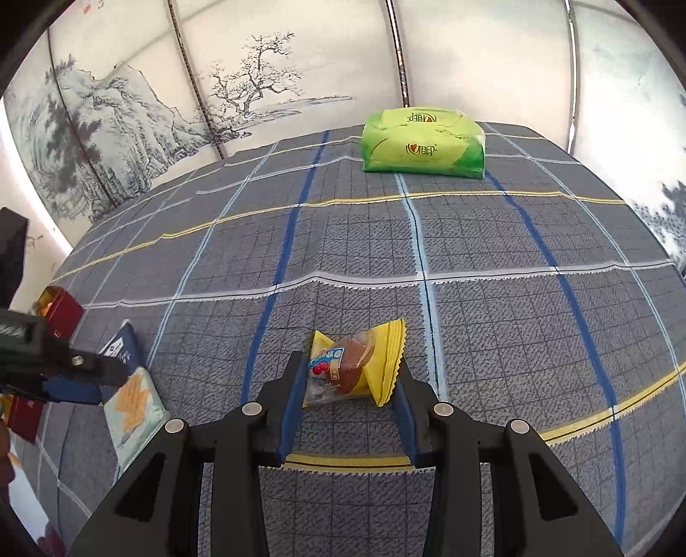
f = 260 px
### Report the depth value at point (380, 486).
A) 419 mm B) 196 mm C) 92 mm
C)

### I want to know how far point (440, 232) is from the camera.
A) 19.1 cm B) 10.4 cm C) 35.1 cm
A)

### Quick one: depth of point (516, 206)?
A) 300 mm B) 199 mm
B)

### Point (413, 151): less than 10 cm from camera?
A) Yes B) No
B)

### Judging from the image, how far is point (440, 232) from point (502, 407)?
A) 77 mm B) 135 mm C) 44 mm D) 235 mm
B)

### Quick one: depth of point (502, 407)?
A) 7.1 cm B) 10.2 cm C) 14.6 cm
B)

